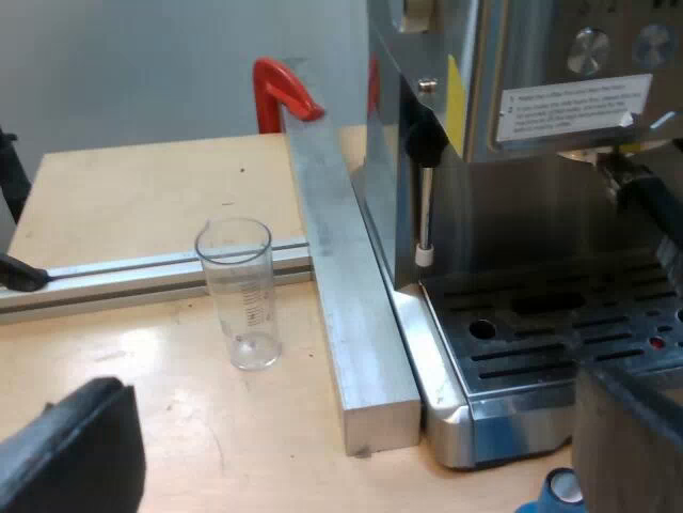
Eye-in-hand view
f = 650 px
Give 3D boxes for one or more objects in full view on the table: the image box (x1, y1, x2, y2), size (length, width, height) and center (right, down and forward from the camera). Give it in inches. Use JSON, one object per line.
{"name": "clear measuring cup", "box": [195, 218, 282, 370], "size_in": [1.9, 1.8, 4.4], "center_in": [-2.8, 1.3, 18.7]}

